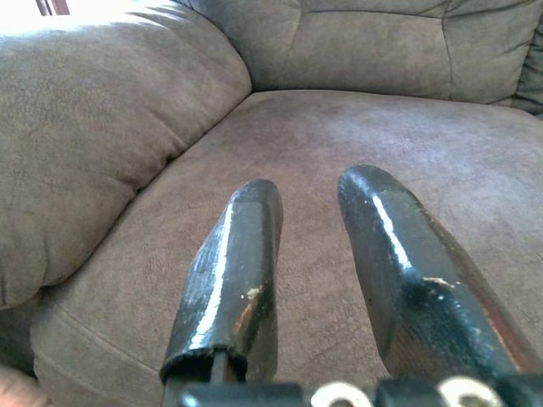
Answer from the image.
the point at (535, 375) or the point at (83, 209) farther away: the point at (83, 209)
depth separation the point at (311, 351) to the point at (153, 237): 0.063 meters
depth to the point at (359, 341): 0.224 meters
the point at (31, 330) camera range: 0.269 meters
depth of the point at (64, 259): 0.256 meters
